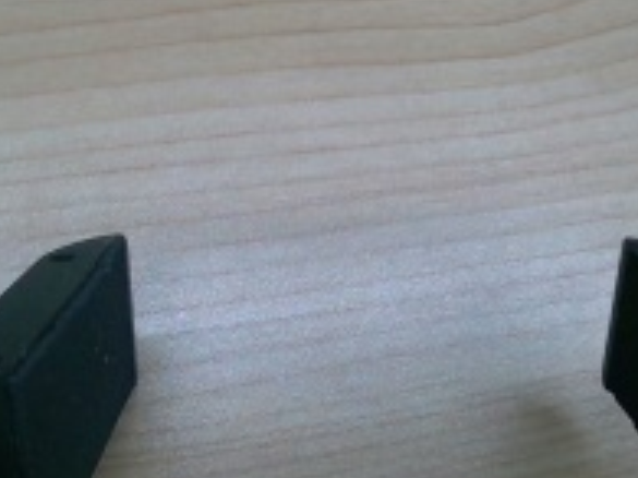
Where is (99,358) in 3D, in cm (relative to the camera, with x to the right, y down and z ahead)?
(-2.5, 1.4, 8.0)

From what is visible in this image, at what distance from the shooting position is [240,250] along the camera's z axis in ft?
0.40

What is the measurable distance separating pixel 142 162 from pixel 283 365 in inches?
1.79

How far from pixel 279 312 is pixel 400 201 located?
0.103ft

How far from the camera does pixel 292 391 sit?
0.364 ft

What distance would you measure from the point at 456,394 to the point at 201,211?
0.174 ft

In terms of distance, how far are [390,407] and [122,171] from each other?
2.45 inches

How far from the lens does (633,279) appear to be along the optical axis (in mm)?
90

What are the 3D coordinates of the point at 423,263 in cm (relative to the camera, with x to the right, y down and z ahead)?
(1.8, 0.4, 12.4)

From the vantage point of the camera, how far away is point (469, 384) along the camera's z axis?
0.377 ft

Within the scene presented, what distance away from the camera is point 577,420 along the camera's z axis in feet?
0.37

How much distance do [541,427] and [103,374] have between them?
0.07 meters

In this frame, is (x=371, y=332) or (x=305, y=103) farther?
(x=305, y=103)

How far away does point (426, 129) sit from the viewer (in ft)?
0.45

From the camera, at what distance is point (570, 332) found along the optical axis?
0.398 ft

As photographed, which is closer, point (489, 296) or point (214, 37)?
point (489, 296)

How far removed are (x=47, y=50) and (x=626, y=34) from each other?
0.12 meters

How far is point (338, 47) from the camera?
0.479 ft

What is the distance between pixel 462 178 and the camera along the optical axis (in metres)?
0.13

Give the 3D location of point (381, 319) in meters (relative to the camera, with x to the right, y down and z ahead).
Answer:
(0.010, 0.013, 0.119)

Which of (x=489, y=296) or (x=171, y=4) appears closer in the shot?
(x=489, y=296)
